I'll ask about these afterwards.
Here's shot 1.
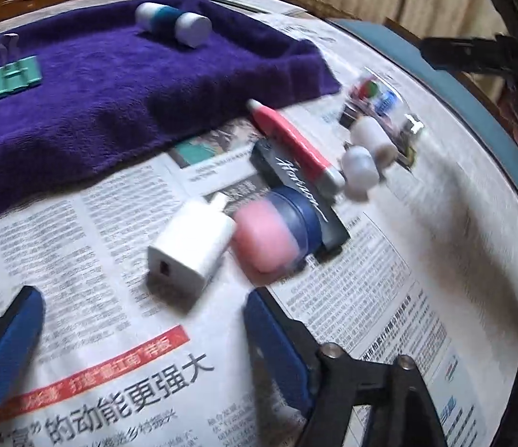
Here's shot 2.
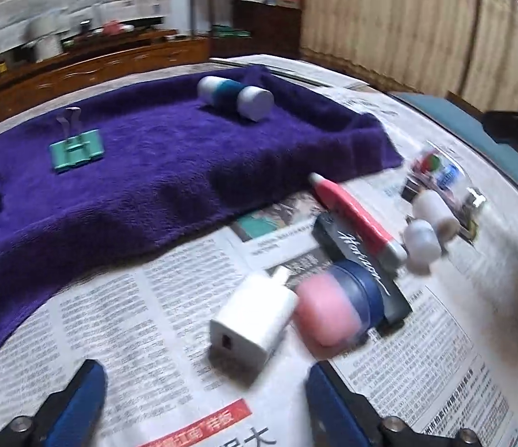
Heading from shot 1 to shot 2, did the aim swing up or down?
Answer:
Up.
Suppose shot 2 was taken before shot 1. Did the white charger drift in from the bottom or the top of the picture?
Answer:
The bottom.
